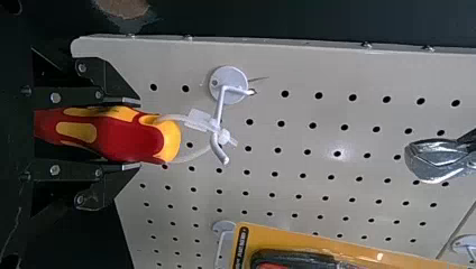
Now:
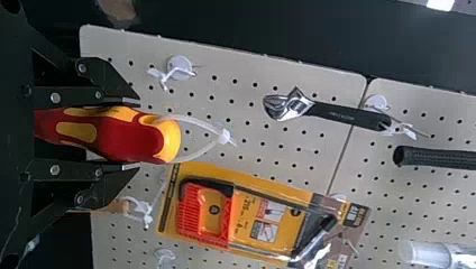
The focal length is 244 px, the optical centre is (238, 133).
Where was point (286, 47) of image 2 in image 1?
[403, 25]
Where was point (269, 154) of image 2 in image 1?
[369, 191]
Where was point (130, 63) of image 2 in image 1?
[153, 87]
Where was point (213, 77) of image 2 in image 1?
[284, 94]
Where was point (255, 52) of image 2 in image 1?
[346, 40]
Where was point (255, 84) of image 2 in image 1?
[352, 97]
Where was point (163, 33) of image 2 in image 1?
[193, 32]
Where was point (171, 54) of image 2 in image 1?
[213, 66]
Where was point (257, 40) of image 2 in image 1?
[351, 21]
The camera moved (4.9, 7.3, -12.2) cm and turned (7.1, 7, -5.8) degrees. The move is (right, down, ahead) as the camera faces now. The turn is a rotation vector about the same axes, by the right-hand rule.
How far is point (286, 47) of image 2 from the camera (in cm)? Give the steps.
Match in image 1: (403, 25)
Lens distortion: small
Corrected for the turn = (403, 25) rotated by (-7.1, -7, 5.8) degrees = (365, 79)
Parallax in x = 365 − 286 = 79 px
Pixels from centre = 365 − 238 = 127 px
Depth = (focal length × move right − pixels from centre × move ahead) / parallax = (244 × 4.9 − 127 × (-12.2)) / 79 = (1195.6 − (-1549.4)) / 79 = 2745 / 79 = 34.7 cm
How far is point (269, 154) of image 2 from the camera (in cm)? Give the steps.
Match in image 1: (369, 191)
Lens distortion: small
Corrected for the turn = (369, 191) rotated by (-7.1, -7, 5.8) degrees = (329, 231)
Parallax in y = 231 − 154 = 77 px
Pixels from centre = 231 − 133 = 98 px
Depth = (focal length × move down − pixels from centre × move ahead) / parallax = (244 × 7.3 − 98 × (-12.2)) / 77 = (1781.2 − (-1195.6)) / 77 = 2976.8 / 77 = 38.7 cm
